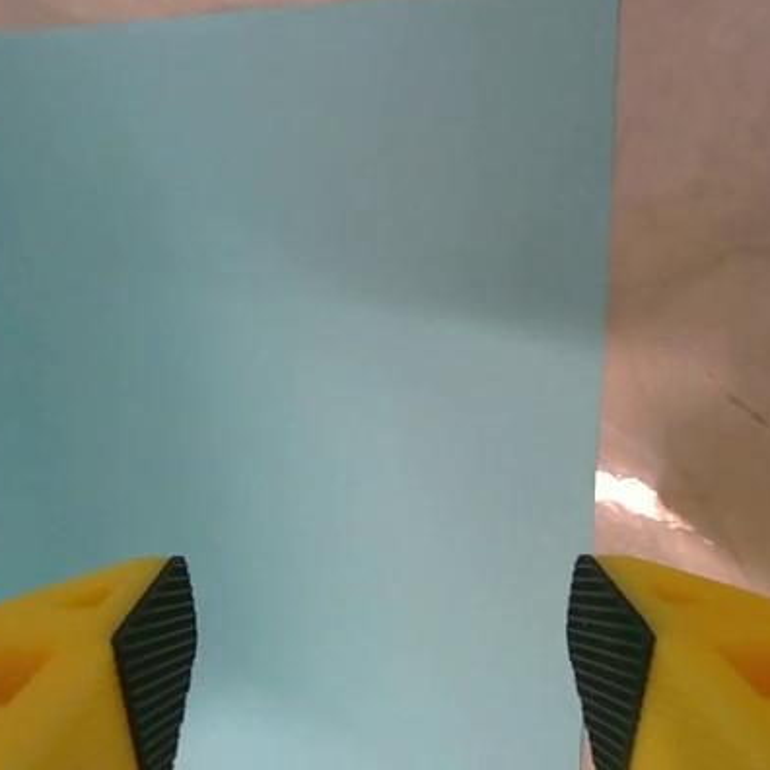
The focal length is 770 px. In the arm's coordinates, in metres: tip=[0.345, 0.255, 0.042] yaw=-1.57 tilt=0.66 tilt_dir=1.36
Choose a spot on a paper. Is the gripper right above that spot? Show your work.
Paper: at (232, 292)
Where the gripper would land: (500, 485)
Error right in the picture ≈ -0.056 m
Error up in the picture ≈ 0.020 m
Picture right, in the arm's axes = (cos(yaw), sin(yaw)) = (cos(-1.57), sin(-1.57)) = (0.001, -1.000)
Picture up, in the arm's axes = (-sin(yaw), cos(yaw)) = (1.000, 0.001)
Move = error right × picture right + error up × picture up = -0.056 × (0.001, -1.000) + 0.020 × (1.000, 0.001) = (0.020, 0.056) m
Target = tip + move = (0.345, 0.255) + (0.020, 0.056) = (0.365, 0.311) m
Length of the move = √(0.020² + 0.056²) = 0.059 m
Lined up (within 0.02 m)? 0.059 ≥ 0.02, so no
